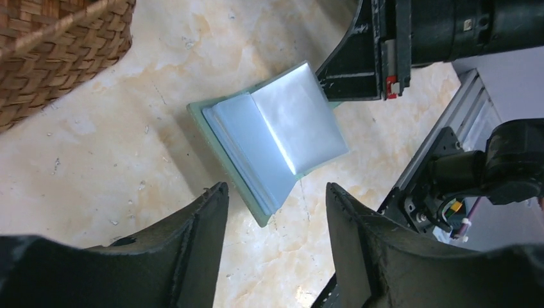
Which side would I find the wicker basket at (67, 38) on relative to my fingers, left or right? Left for the wicker basket at (67, 38).
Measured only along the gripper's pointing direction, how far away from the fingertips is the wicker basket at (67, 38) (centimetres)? Something like 5.2 cm.
